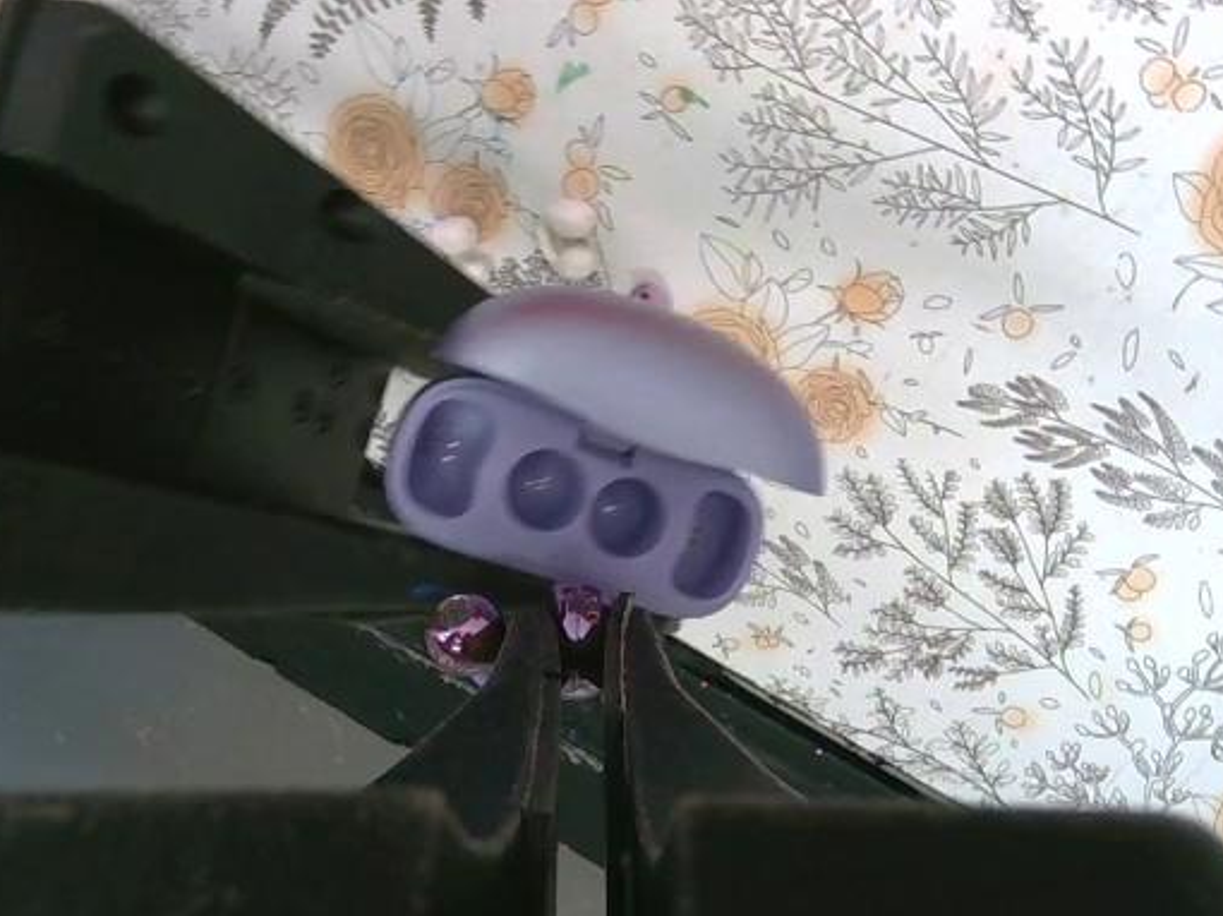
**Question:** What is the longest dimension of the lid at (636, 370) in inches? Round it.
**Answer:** 2 in.

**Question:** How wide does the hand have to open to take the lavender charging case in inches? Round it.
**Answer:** 2 in.

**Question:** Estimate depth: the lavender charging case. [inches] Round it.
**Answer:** 6 in.

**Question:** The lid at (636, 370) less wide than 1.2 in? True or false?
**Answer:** True.

